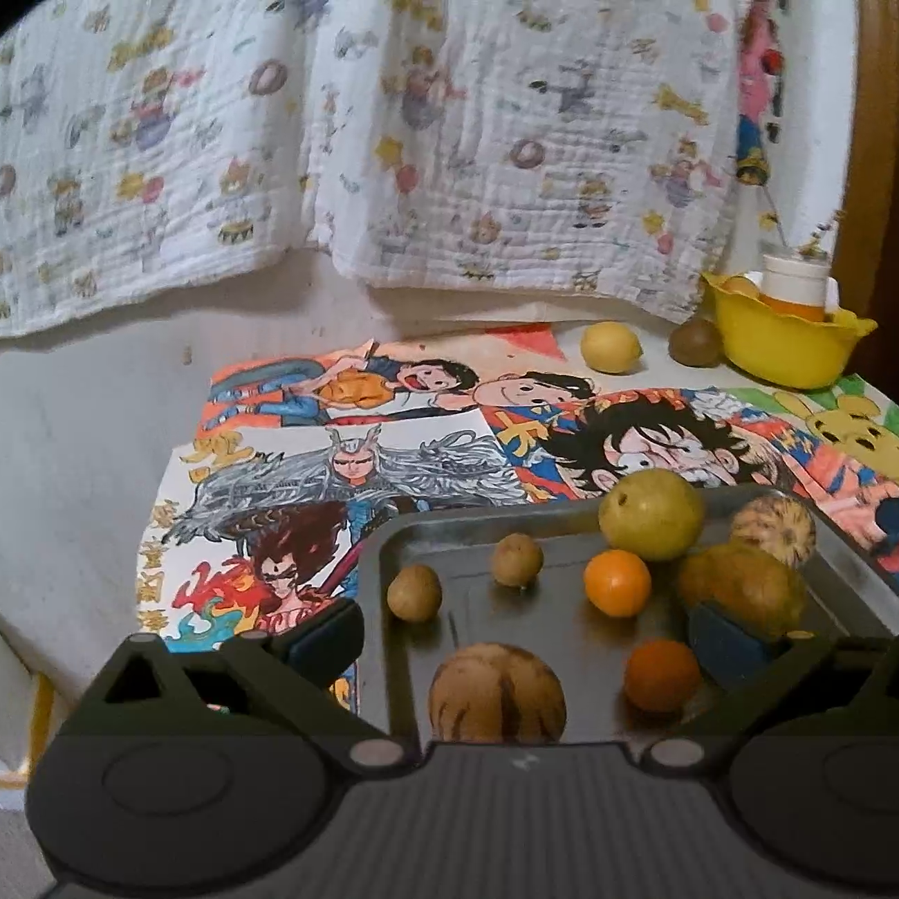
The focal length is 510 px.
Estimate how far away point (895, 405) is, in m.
0.523
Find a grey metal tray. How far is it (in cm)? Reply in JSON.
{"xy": [550, 619], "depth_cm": 25.4}
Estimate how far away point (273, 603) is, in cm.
23.9
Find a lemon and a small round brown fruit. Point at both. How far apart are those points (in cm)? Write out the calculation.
Lemon: at (608, 344), depth ≈ 51.2 cm
Small round brown fruit: at (416, 588), depth ≈ 23.4 cm
Offset in the image plane ≈ 23.4 cm
Depth offset = 51.2 - 23.4 = 27.8 cm
Total distance = sqrt(offset in the image plane^2 + depth offset^2) = sqrt(23.4^2 + 27.8^2) = 36.3 cm
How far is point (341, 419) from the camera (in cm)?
41.0
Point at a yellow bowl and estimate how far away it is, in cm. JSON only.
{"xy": [789, 350], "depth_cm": 50.1}
